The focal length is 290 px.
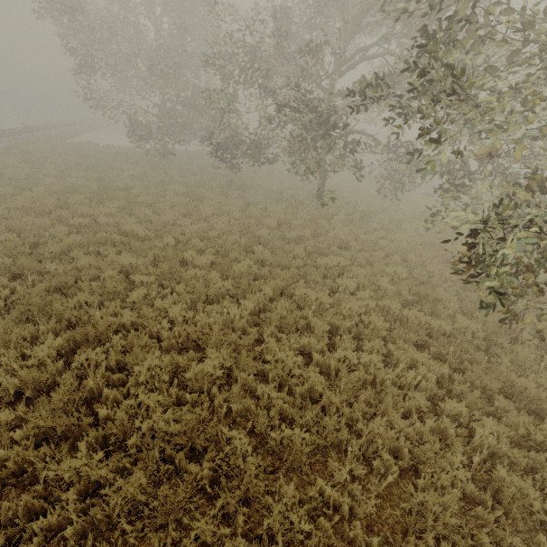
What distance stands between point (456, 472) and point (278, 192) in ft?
50.7

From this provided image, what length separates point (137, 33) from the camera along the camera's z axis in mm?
20041

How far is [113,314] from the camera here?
21.5 ft

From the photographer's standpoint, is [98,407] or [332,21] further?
[332,21]

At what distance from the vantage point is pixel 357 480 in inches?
160

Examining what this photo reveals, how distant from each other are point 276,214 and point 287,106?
4.31 meters

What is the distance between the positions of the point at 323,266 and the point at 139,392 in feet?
21.5

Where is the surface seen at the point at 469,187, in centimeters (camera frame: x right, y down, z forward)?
(612, -268, 898)

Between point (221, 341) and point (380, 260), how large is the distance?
255 inches

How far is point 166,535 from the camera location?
11.0ft

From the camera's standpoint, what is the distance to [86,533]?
3.31 m

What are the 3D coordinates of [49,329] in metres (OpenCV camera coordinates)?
(-4.45, 1.10, 5.76)

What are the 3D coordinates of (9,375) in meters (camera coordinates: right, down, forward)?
(-4.46, 1.72, 4.90)

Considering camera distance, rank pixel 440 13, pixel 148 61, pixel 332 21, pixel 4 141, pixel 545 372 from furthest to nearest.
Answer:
pixel 4 141, pixel 148 61, pixel 332 21, pixel 440 13, pixel 545 372

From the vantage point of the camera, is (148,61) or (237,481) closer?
(237,481)

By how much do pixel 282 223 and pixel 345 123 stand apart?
4685 millimetres

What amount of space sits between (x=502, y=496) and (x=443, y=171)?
891cm

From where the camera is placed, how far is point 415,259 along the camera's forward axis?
1021cm

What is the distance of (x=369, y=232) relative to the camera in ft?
45.7

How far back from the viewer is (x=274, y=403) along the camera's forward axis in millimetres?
4918

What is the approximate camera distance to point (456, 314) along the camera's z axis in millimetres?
7515

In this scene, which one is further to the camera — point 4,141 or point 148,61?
point 4,141

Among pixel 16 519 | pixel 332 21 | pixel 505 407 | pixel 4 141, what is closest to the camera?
pixel 16 519
